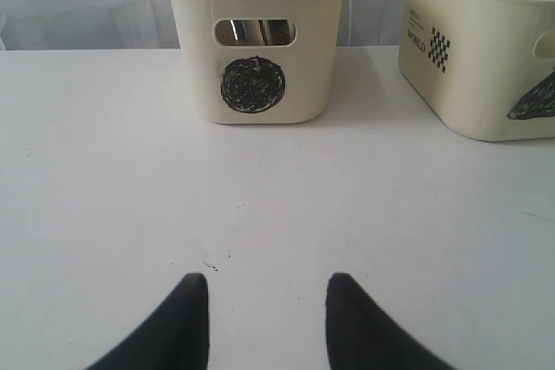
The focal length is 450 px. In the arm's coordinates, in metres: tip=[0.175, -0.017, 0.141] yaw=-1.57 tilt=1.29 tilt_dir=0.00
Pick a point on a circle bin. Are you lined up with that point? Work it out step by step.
Circle bin: pixel (255, 56)
Where the gripper would land, going straight down: below the image
Error right in the image ≈ -0.009 m
Error up in the image ≈ 0.351 m
Image right, in the arm's axes = (cos(yaw), sin(yaw)) = (cos(-1.57), sin(-1.57)) = (0.001, -1.000)
Image up, in the arm's axes = (-sin(yaw), cos(yaw)) = (1.000, 0.001)
Move = error right × image right + error up × image up = -0.009 × (0.001, -1.000) + 0.351 × (1.000, 0.001) = (0.351, 0.009) m
Goal = tip + move = (0.175, -0.017) + (0.351, 0.009) = (0.526, -0.008) m
Distance to move = √(0.351² + 0.009²) = 0.351 m
Lined up (within 0.02 m)? 0.351 ≥ 0.02, so no
